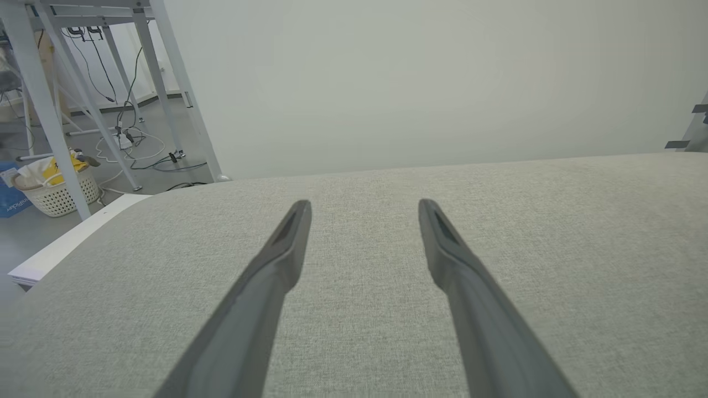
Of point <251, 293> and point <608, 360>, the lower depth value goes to point <251, 293>.
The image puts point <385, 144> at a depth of 65 centimetres.
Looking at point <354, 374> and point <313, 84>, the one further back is point <313, 84>.
